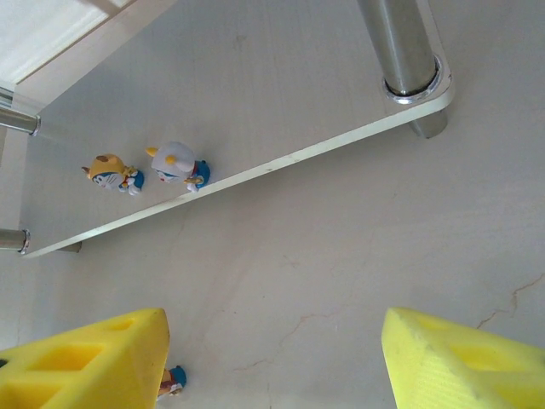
[request] Let me know the depth of the spot at pixel (441, 51). I need it in millimeters.
[reply] In camera coordinates, the spot at pixel (441, 51) has a depth of 176 millimeters.
[request] Report the depth value at the spot at pixel (14, 14). I need it in millimeters.
[reply] Seen from the camera, the spot at pixel (14, 14) lies at a depth of 535 millimeters.
[request] Measured from the camera, is the spot at pixel (83, 236) farther than the spot at pixel (40, 325)?
[reply] no
[request] what depth is the spot at pixel (415, 282) at
I need it in millimeters.
[reply] By my estimate, the spot at pixel (415, 282) is 223 millimeters from the camera.
[request] I want the one farther from the camera, the spot at pixel (138, 327) or the spot at pixel (212, 103).
[reply] Comparing the spot at pixel (138, 327) with the spot at pixel (212, 103), the object at greater depth is the spot at pixel (212, 103).
